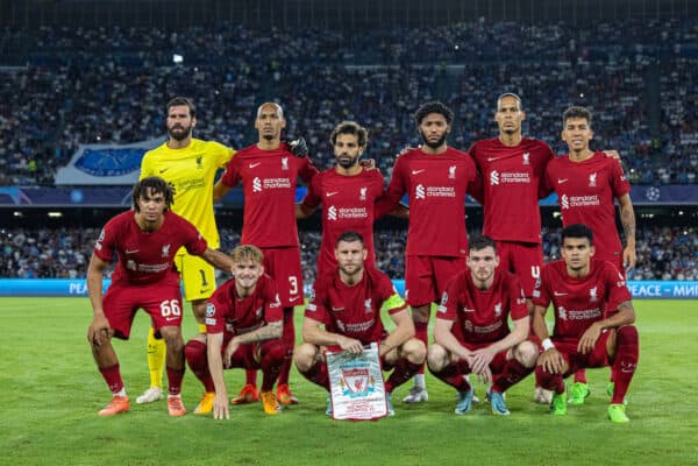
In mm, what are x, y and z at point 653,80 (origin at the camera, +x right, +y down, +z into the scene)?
(12178, -6077, 34312)

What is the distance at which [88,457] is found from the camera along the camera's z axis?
473 centimetres

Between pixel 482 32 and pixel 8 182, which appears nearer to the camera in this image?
pixel 8 182

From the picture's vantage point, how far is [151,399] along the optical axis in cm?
682

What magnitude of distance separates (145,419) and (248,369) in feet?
3.39

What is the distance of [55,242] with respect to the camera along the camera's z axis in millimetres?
32188

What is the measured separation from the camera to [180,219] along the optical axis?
21.2 feet

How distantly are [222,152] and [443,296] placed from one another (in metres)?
2.53

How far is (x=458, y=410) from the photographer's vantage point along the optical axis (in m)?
6.19

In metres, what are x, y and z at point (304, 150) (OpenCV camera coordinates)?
(-0.38, -0.70, 7.37)

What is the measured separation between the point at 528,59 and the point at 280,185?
31248 millimetres

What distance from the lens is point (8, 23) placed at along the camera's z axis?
38125mm

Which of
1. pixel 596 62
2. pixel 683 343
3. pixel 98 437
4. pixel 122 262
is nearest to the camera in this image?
pixel 98 437

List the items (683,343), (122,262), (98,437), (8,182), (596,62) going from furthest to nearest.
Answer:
(596,62), (8,182), (683,343), (122,262), (98,437)

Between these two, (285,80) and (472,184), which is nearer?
(472,184)

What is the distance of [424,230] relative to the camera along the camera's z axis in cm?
709

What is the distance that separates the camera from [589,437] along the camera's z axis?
525 centimetres

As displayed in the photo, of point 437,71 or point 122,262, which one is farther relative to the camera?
point 437,71

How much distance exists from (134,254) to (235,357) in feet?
3.52

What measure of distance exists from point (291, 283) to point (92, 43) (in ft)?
111

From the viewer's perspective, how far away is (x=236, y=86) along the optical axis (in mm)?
35875

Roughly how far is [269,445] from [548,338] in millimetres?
2228

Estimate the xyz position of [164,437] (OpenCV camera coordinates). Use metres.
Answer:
(-1.14, 1.26, 5.29)
